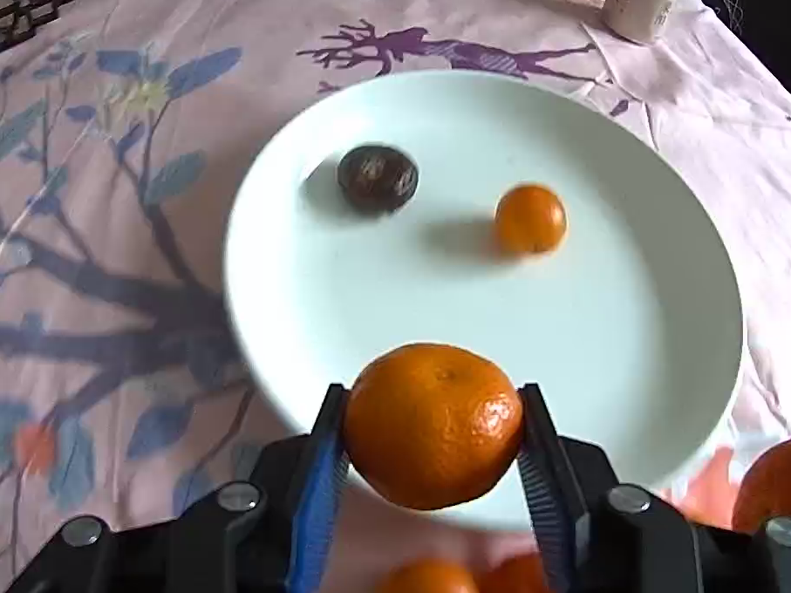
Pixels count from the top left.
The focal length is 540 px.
If the robot turned its wrist camera as little as possible so that the small orange seen at (529, 221) just slipped out of view, would it turn right or left?
A: right
B: left
=> B
Which way should the small orange seen at (529, 221) slide to get closer to the centre of the photo, right or left?
A: right
B: left
=> B
